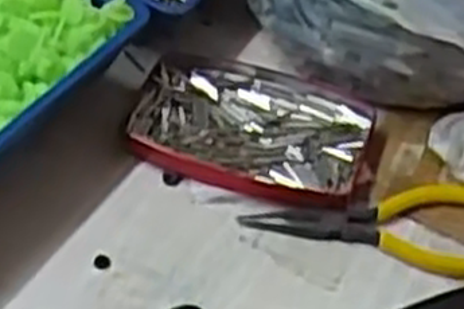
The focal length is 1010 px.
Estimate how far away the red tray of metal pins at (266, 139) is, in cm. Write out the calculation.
Edges: (135, 102), (364, 166)
Real size ≈ 12.4 cm
Size in the image = sqrt((364 - 135)^2 + (166 - 102)^2) = 238 px
Distance from the camera = focal length * real size / size in the image = 1010 * 12.4 / 238 = 52.6 cm
